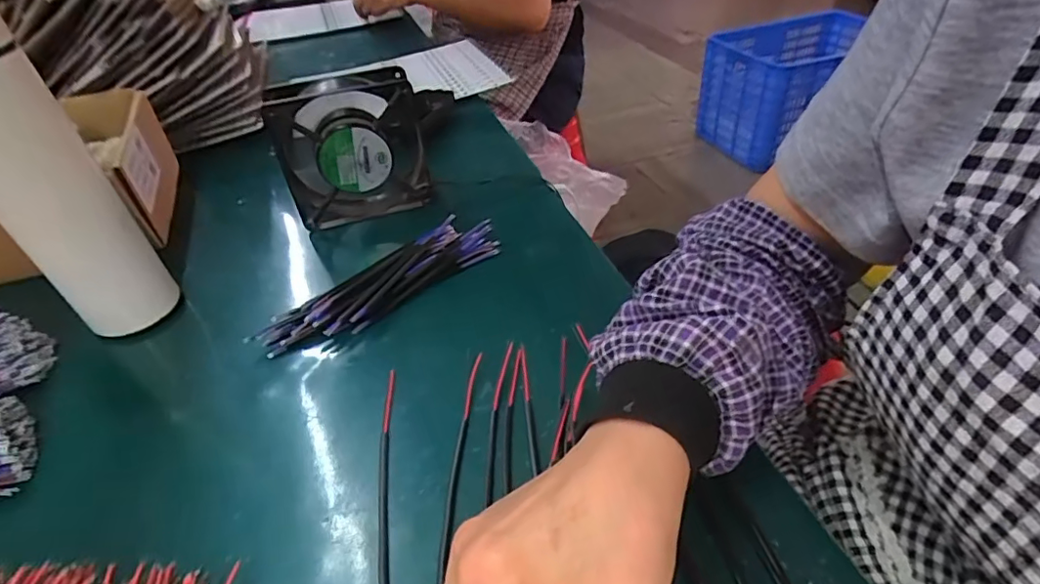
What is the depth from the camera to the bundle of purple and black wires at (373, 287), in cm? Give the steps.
Opposite edges: (265, 351), (492, 224)
True span across the view ≈ 20.6 cm
Apparent span = √((492 − 265)² + (351 − 224)²) = 260 px
Focal length ≈ 550 px
Distance from the camera = focal length × true span ÷ apparent span = 550 × 20.6 ÷ 260 = 43.6 cm
